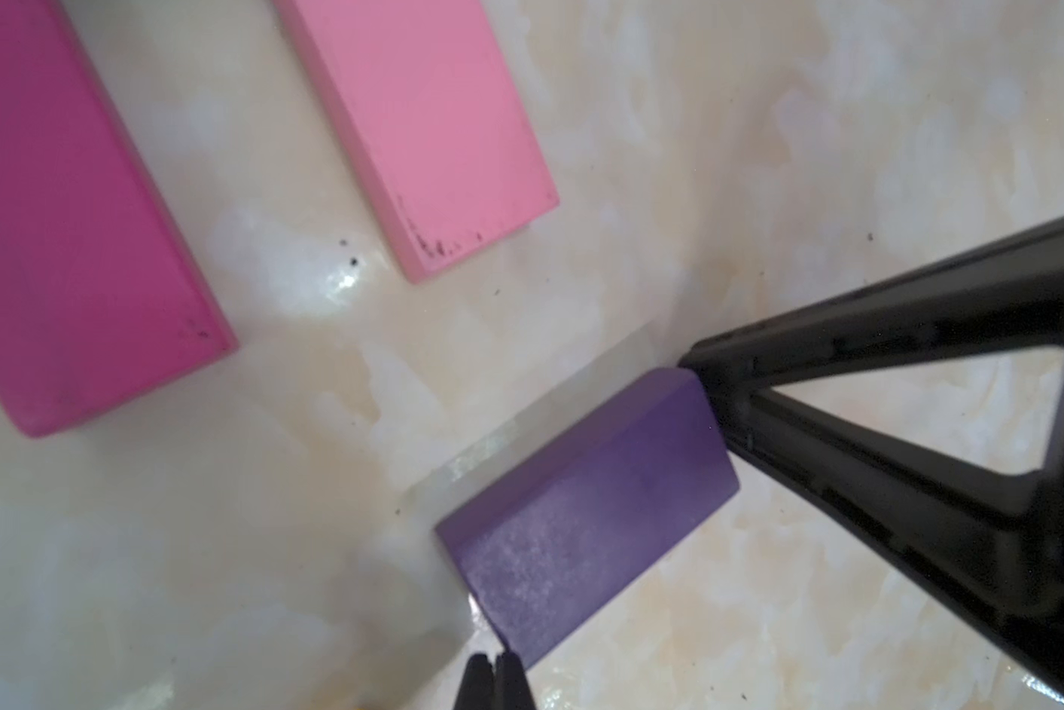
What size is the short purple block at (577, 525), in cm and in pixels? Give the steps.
Physical span ≈ 5.9 cm
Edges: (477, 599), (716, 425)
Span in the image = √((716 - 477)² + (599 - 425)²) = 296 px
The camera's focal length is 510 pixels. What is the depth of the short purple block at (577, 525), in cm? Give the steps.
Distance from the camera = focal length · physical span / span in the image = 510 · 5.9 / 296 = 10.2 cm
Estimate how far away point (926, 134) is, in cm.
14.2
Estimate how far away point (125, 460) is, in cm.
8.5
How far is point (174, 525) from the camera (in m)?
0.088
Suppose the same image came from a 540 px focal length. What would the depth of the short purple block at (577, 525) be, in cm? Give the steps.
Distance from the camera = focal length · physical span / span in the image = 540 · 5.9 / 296 = 10.8 cm
